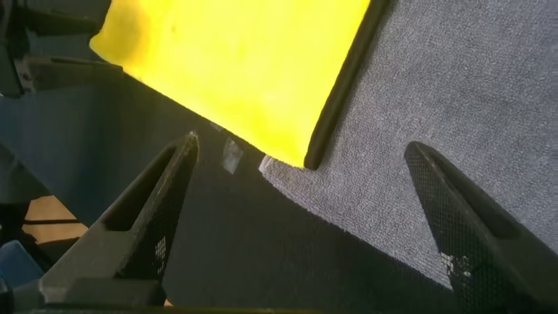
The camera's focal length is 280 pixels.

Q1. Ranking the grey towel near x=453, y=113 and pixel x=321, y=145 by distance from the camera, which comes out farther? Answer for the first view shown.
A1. pixel x=321, y=145

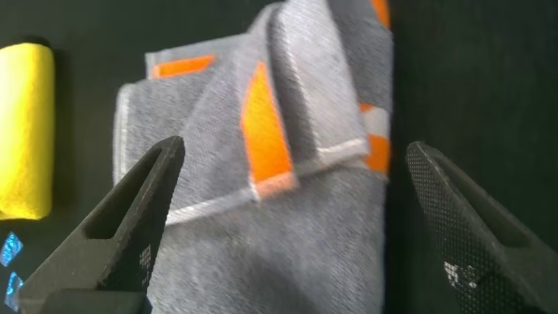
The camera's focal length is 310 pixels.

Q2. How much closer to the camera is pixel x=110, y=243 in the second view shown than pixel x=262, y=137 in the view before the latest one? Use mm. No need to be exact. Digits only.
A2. 158

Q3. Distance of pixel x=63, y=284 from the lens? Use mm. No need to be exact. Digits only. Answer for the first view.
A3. 64

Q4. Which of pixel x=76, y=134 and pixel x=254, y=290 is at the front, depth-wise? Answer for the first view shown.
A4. pixel x=254, y=290

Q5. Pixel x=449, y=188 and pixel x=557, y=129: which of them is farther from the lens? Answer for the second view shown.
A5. pixel x=557, y=129

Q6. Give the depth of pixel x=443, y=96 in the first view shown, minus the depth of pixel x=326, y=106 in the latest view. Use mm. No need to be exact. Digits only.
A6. 30

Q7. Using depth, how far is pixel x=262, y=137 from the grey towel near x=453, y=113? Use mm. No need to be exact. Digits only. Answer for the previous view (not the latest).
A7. 129

